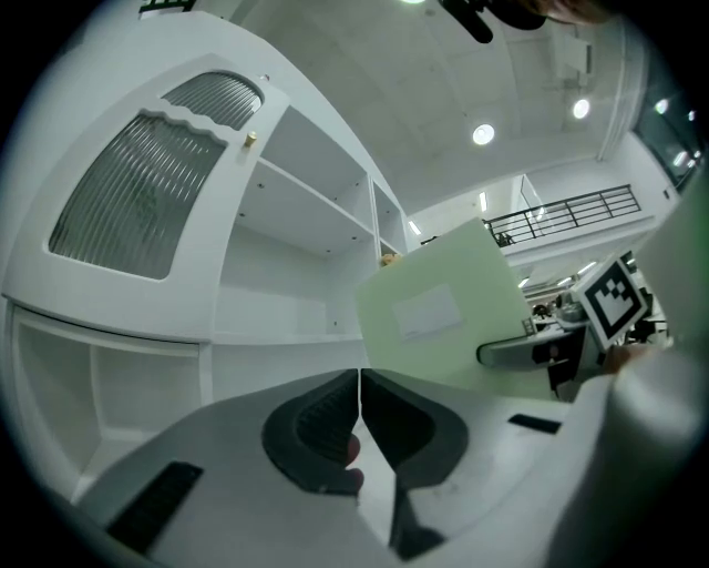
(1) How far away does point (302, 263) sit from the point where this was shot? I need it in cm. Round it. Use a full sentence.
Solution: Point (302, 263) appears at a camera distance of 57 centimeters.
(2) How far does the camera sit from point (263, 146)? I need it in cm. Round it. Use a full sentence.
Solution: Seen from the camera, point (263, 146) lies at a depth of 24 centimeters.
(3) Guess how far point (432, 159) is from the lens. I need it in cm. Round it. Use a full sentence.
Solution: Relative to the camera, point (432, 159) sits at a depth of 398 centimeters.
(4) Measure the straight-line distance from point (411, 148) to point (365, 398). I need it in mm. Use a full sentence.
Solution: Between point (411, 148) and point (365, 398), the distance is 5585 millimeters.
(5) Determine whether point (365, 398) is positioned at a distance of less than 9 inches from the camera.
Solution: Yes.
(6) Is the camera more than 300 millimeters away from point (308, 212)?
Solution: Yes.
